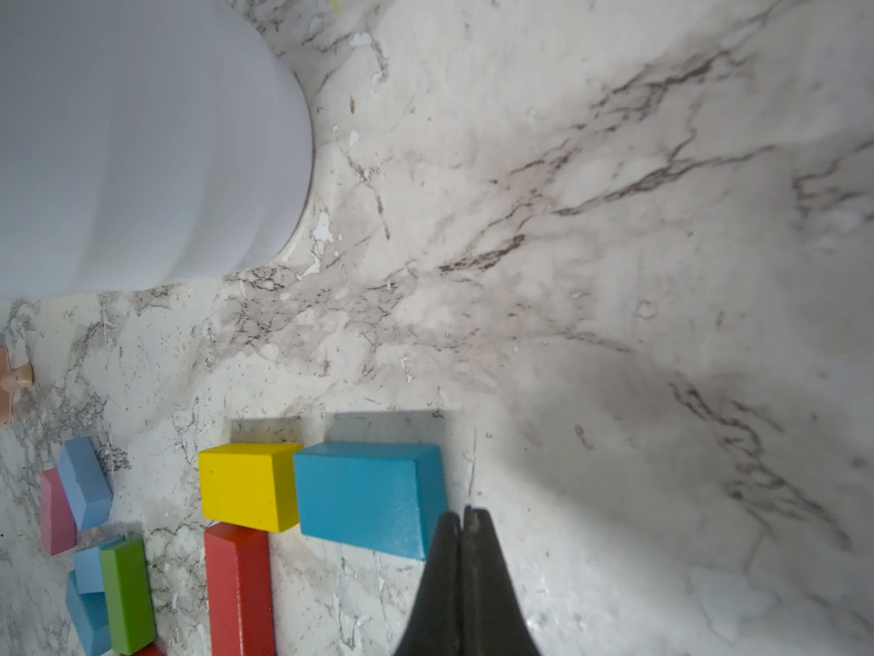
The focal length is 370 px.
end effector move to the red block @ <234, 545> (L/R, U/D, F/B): left 0.099 m, down 0.067 m and forward 0.042 m
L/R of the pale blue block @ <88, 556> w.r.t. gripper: left
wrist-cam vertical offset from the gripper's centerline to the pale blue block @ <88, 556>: down 0.165 m
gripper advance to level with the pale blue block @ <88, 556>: 0.100 m
